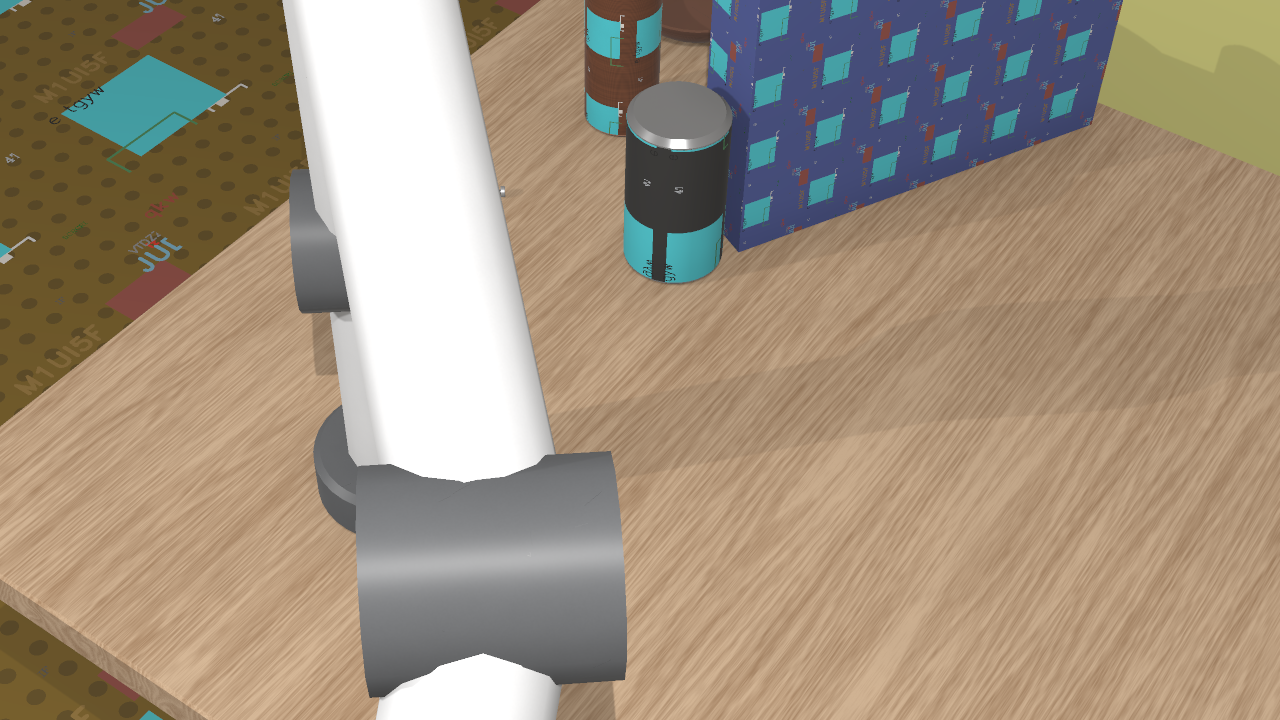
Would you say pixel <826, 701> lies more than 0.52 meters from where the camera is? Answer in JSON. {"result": true}
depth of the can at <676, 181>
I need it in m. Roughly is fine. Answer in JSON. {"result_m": 1.16}
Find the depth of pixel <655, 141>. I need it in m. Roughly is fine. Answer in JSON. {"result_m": 1.14}
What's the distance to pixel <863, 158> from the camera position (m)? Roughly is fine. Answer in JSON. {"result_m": 1.25}
